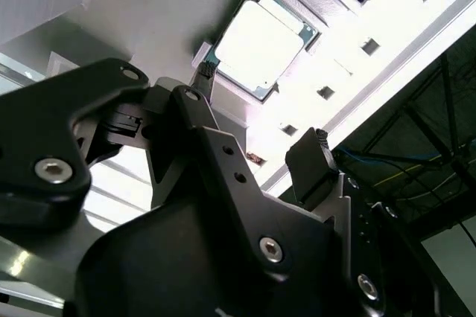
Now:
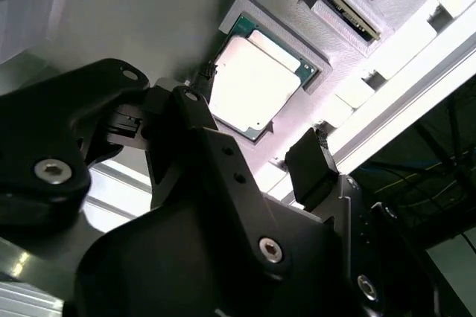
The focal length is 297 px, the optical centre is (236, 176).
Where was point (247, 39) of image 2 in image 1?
[258, 3]
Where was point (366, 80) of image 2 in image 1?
[362, 47]
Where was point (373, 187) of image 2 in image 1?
[372, 180]
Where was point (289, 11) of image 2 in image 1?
out of view
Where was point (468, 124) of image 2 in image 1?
[466, 117]
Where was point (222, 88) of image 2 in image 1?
[234, 50]
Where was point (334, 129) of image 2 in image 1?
[333, 92]
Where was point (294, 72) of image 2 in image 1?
[298, 34]
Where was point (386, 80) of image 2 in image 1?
[378, 46]
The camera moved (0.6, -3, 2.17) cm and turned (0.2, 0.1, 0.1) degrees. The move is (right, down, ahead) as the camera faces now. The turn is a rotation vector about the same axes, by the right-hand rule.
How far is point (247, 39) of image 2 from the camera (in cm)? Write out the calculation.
In image 1: (258, 3)
Lens distortion: small
Corrected for the turn = (258, 3) rotated by (-0.2, -0.1, -0.1) degrees = (257, 4)
Parallax in y = 4 - 39 = -35 px
Pixels from centre = 4 - 176 = -172 px
Depth = (focal length * move down - pixels from centre * move ahead) / parallax = (297 * (-3) - (-172) * 2.17) / (-35) = (-891 - (-373.24)) / (-35) = -517.76 / (-35) = 14.8 cm
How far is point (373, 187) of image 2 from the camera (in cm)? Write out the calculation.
In image 1: (372, 180)
Lens distortion: small
Corrected for the turn = (372, 180) rotated by (-0.2, -0.1, -0.1) degrees = (371, 181)
Parallax in y = 181 - 187 = -6 px, too small to triangulate
Estimated depth ~ 134.2 cm
